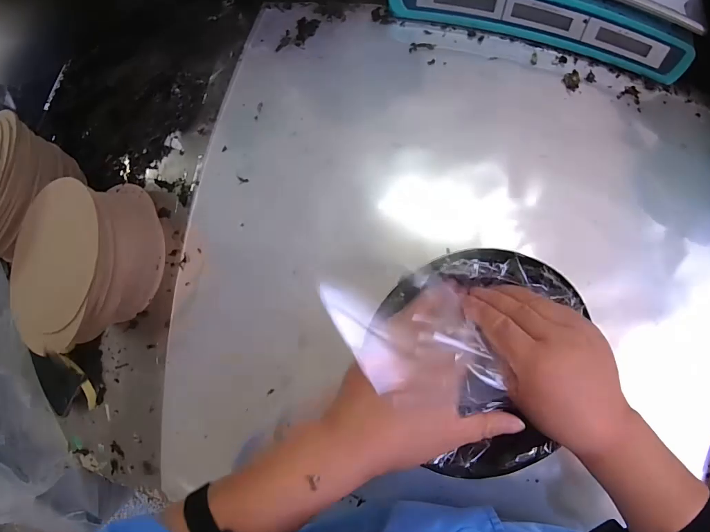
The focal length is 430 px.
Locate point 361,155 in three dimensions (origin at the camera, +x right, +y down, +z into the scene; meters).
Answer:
(0.004, -0.105, 0.399)

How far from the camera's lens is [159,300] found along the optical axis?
432mm

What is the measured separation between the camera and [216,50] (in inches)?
17.86

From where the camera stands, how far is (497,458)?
28.5cm

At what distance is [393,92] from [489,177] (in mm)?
129

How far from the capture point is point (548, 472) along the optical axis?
1.314 ft

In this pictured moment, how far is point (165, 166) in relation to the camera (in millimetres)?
451

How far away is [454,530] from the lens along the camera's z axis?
0.225 metres

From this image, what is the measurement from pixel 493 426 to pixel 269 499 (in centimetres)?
15.5

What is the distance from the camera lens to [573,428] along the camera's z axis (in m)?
0.235

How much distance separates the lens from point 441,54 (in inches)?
15.57

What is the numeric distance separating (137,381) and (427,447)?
34.1cm

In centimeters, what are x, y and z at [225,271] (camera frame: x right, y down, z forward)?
(-12.7, 0.3, 40.3)

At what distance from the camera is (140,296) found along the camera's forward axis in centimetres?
42.0

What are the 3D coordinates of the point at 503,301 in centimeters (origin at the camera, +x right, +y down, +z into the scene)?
(10.6, 2.4, 29.1)
